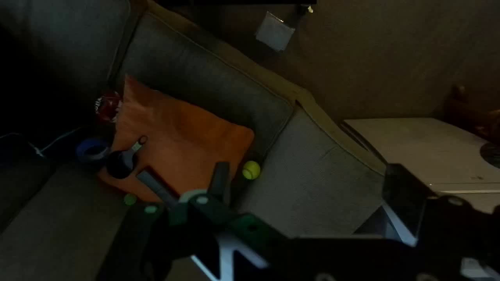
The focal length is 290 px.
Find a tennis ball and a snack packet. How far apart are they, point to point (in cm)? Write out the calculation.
Tennis ball: at (251, 169), depth ≈ 95.7 cm
Snack packet: at (108, 106), depth ≈ 88.2 cm
Gap in the image plane ≈ 48.3 cm
Depth gap = 95.7 - 88.2 = 7.5 cm
Total distance = sqrt(gap in the image plane^2 + depth gap^2) = sqrt(48.3^2 + 7.5^2) = 48.9 cm
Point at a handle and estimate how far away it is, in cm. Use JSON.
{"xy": [137, 145], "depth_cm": 79.1}
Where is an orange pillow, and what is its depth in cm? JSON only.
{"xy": [176, 136], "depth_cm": 81.8}
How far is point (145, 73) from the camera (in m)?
0.91
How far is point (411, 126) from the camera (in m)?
1.47
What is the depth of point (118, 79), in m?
0.93
